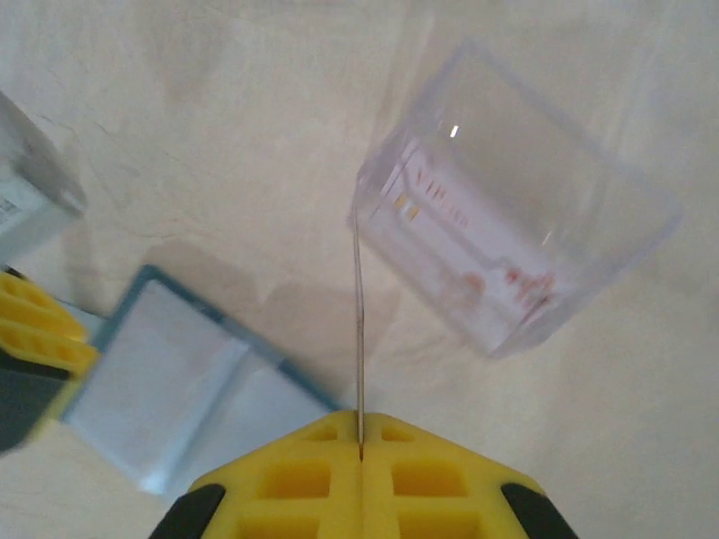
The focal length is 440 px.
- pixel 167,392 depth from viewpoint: 23.2 cm
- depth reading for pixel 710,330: 20.4 cm
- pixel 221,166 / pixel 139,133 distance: 5.8 cm
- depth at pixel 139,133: 26.0 cm
